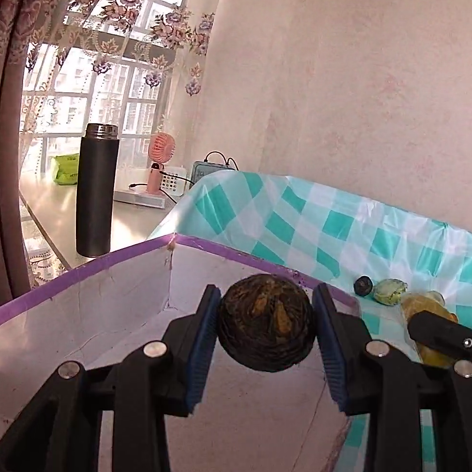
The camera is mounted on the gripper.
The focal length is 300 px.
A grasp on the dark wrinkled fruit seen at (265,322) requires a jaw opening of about 3 cm.
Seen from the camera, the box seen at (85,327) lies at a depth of 26 cm.
